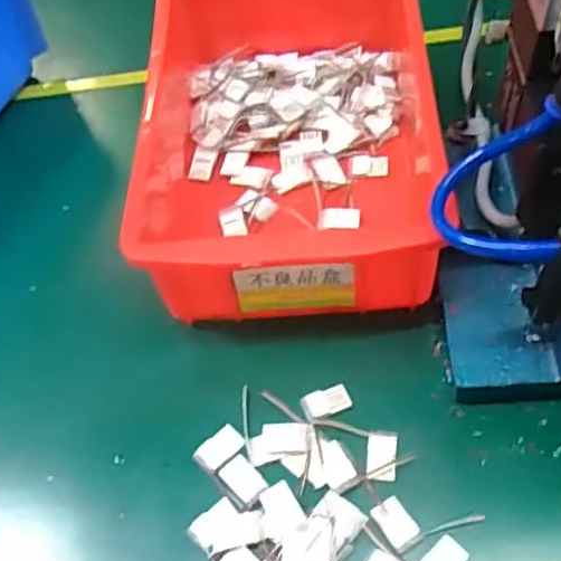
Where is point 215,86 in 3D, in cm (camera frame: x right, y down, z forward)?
(-3.6, -10.7, 38.9)

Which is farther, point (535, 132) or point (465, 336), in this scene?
point (465, 336)

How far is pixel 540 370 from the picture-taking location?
0.268 metres

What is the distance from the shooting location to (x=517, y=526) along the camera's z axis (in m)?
0.247

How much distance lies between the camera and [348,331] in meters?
0.316

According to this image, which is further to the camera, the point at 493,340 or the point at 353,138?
the point at 353,138

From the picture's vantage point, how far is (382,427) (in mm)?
278

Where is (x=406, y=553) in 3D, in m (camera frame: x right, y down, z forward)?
(0.047, 0.103, 0.245)

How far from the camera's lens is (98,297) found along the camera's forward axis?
341mm

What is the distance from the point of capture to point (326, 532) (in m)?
0.247

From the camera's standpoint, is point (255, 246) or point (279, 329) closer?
point (255, 246)

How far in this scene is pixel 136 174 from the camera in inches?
11.64

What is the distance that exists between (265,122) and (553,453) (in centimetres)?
22.5

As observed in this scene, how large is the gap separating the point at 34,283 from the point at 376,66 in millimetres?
218

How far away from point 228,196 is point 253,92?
0.069 metres

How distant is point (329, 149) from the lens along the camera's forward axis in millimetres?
364

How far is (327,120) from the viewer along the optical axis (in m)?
0.372

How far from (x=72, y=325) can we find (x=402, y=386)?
0.529ft

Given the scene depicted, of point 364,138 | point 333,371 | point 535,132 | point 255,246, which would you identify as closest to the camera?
point 535,132

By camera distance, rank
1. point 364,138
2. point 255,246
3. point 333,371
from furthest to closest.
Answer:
point 364,138 > point 333,371 > point 255,246

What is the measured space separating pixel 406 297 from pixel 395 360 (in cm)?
2.9

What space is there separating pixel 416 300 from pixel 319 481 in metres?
0.092

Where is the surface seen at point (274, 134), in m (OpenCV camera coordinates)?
(-0.003, -0.077, 0.367)
